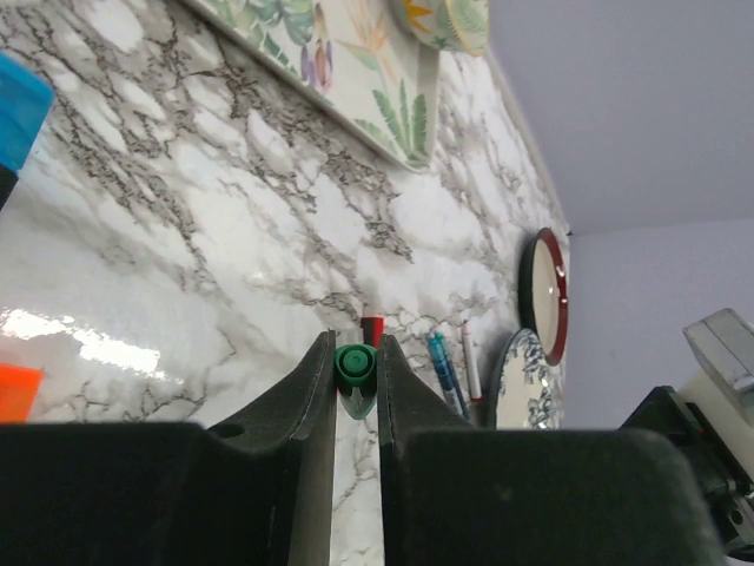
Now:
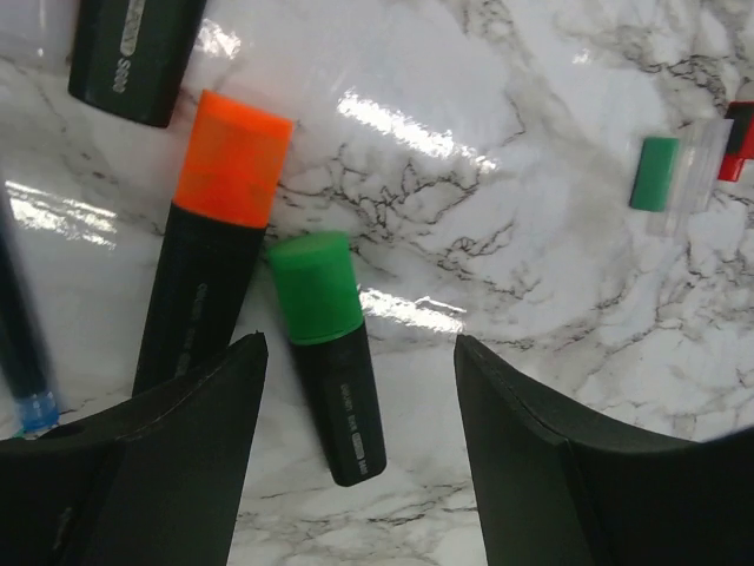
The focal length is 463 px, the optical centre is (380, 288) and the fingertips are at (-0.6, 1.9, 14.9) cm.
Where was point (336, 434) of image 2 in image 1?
out of view
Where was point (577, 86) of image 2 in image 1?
[266, 317]
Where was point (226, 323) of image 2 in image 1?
out of view
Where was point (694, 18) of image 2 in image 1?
[327, 272]
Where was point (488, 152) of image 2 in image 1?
[210, 370]
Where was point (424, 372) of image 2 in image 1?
out of view
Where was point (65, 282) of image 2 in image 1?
out of view
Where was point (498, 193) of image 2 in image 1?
[223, 400]
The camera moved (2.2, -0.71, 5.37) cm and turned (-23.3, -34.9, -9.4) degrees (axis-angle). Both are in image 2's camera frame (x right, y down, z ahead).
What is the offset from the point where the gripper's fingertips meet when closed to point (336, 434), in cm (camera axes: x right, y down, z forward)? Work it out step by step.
Same point in image 1: out of view, so can't triangulate
Estimated depth ≈ 17.5 cm
Right of the camera = (x − centre x) × depth ÷ focal length = (336 − 380) × 17.5 ÷ 463 = -1.7 cm
Down from the camera = (y − centre y) × depth ÷ focal length = (434 − 288) × 17.5 ÷ 463 = 5.5 cm
From the fingertips = (right, down, depth) − fingertips = (-1.7, 5.5, 17.5) − (-0.6, 1.9, 14.9) = (-1.1, 3.6, 2.6) cm
Would closing now pinch that exact spot? no
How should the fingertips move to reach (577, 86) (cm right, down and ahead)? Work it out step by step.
Same point in image 1: (266, 317)
Lens distortion: small
Without the rotation = (266, 317) rotated by (23.3, 34.9, 9.4) degrees = (578, 118)
Disparity in y = 118 − 86 = 32 px
Pixels from centre = 118 − 288 = -170 px
Depth = (focal length × move down − pixels from centre × move ahead) ÷ disparity = (463 × (-0.71) − (-170) × 5.37) ÷ 32 = (-328.73 − (-912.9)) ÷ 32 = 584.17 ÷ 32 = 18.3 cm
Right of the camera ≈ 7.9 cm
Down from the camera ≈ -8.0 cm
From the fingertips = (right, down, depth) − fingertips = (7.9, -8.0, 18.3) − (-0.6, 1.9, 14.9) = (8.5, -9.9, 3.4) cm
Would closing now pinch that exact spot? no
